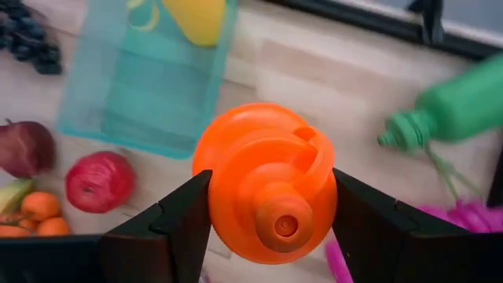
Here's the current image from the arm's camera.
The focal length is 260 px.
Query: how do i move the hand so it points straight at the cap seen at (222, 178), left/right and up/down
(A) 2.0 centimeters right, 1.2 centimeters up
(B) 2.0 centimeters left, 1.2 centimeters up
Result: B
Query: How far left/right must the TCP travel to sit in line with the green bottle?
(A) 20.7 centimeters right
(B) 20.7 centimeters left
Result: A
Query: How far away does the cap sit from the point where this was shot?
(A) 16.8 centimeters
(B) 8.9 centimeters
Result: B
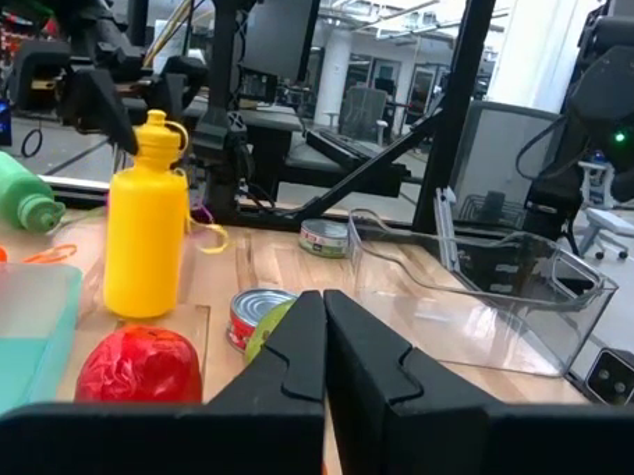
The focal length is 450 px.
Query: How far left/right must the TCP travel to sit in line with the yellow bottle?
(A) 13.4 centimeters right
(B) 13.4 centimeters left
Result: B
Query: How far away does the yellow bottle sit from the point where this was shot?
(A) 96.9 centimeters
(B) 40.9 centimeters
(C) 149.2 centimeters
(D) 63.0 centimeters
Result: B
